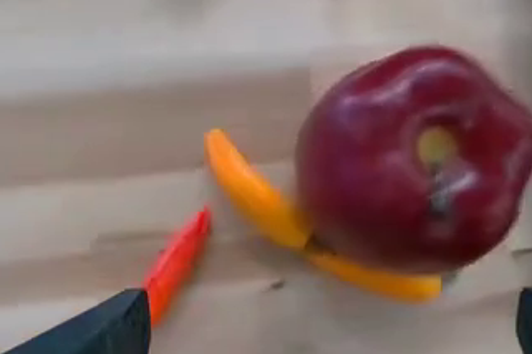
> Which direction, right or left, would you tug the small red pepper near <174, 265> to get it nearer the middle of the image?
right
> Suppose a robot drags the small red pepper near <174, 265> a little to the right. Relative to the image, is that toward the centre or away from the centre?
toward the centre
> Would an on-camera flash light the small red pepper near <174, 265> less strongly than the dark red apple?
yes
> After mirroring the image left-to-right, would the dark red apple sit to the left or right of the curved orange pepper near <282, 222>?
left
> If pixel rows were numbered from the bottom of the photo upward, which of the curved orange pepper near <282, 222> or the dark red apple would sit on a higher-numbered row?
the dark red apple
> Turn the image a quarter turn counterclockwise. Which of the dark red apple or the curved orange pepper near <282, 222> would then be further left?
the dark red apple
